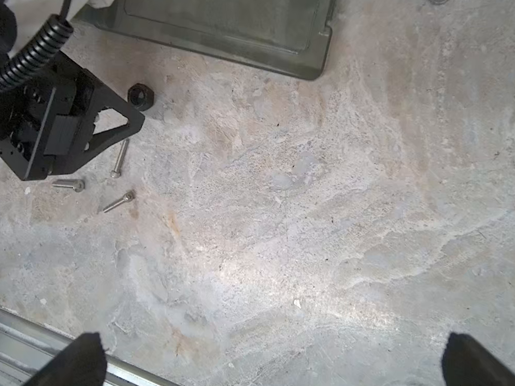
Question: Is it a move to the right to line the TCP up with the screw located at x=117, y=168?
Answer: No.

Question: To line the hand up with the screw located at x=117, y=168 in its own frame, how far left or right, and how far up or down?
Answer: 14.5 centimeters left; 7.8 centimeters down.

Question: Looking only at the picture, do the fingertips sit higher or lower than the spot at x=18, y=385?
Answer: Higher.

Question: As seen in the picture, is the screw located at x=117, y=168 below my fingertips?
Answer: No.

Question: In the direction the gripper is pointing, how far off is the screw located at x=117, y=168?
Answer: 23.3 centimeters.

